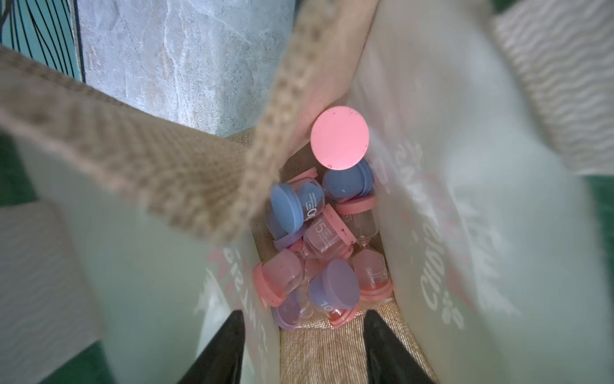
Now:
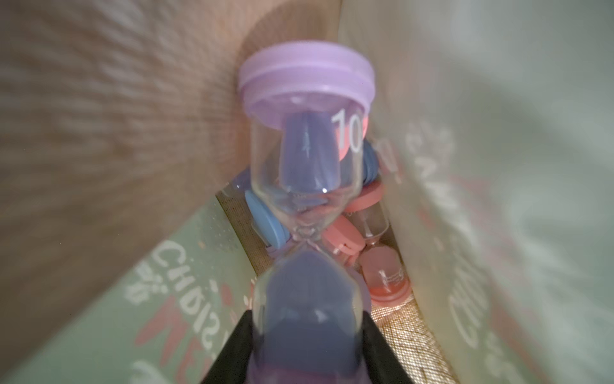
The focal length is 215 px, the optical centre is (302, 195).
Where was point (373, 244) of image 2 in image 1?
[364, 245]
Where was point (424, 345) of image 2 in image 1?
[400, 329]
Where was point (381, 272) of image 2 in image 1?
[368, 269]
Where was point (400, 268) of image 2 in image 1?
[384, 268]
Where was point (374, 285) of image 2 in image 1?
[362, 281]
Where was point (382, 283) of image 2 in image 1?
[369, 279]
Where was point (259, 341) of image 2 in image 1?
moved
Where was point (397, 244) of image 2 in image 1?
[384, 248]
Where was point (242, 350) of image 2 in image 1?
on the gripper
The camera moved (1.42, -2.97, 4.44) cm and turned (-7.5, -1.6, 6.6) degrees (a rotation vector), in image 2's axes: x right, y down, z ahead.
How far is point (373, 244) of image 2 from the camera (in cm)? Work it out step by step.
Match in image 1: (364, 245)
Lens distortion: small
Corrected for the turn = (364, 245) rotated by (7.5, 1.6, -6.6) degrees = (373, 209)
Disparity in y = 209 − 244 = -35 px
Pixels from centre = 209 − 195 = 14 px
Depth = (focal length × move down − pixels from centre × move ahead) / disparity = (215 × (-2.97) − 14 × 4.44) / (-35) = (-638.55 − 62.16) / (-35) = -700.71 / (-35) = 20.0 cm
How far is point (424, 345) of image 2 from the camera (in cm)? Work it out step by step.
Match in image 1: (400, 329)
Lens distortion: small, but non-square pixels can throw off triangulation
Depth by eye ≈ 17.9 cm
